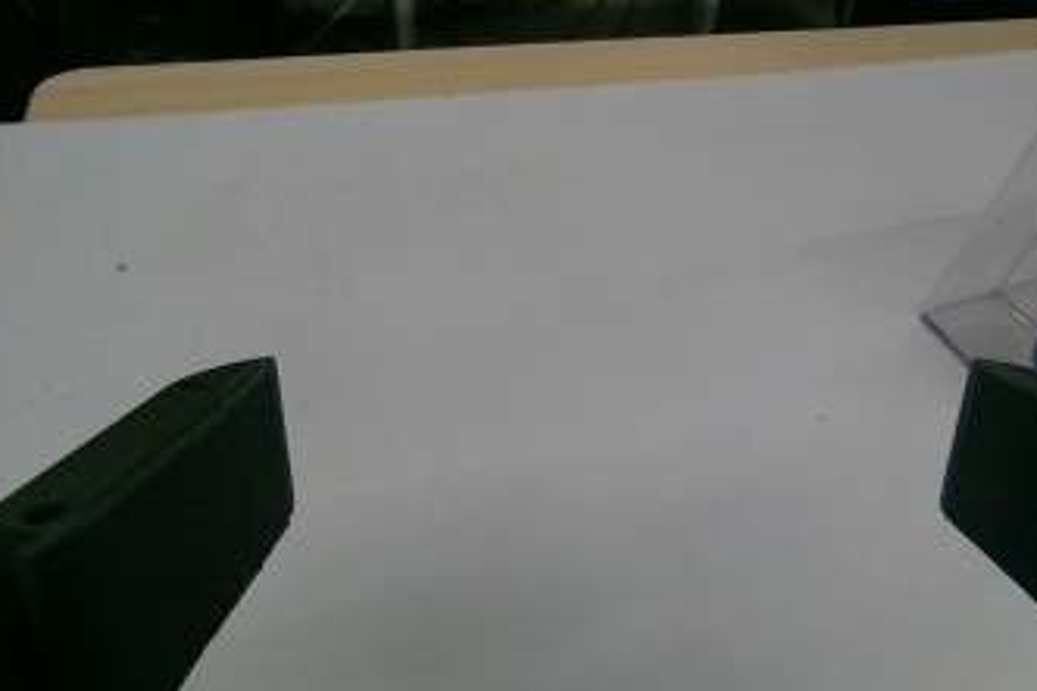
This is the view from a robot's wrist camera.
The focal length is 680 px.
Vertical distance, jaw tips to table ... 91 mm.
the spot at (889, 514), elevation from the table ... 0 mm.
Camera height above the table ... 176 mm.
